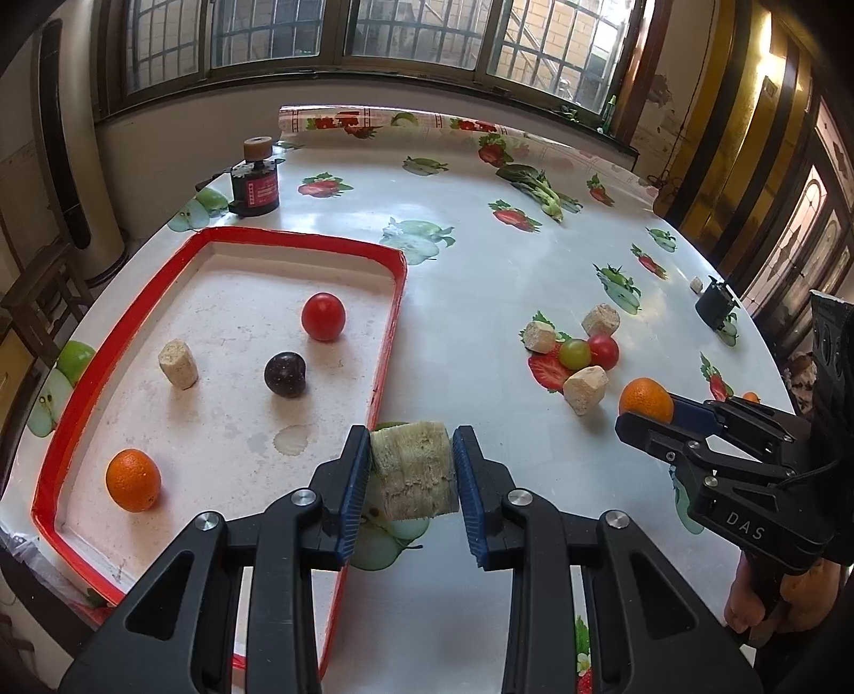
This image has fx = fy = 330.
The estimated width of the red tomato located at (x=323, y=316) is 0.031 metres.
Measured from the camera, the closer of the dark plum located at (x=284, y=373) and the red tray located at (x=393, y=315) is the dark plum.
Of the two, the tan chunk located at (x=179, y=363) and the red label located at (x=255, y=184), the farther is the red label.
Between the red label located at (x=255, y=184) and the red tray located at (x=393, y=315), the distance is 0.239 metres.
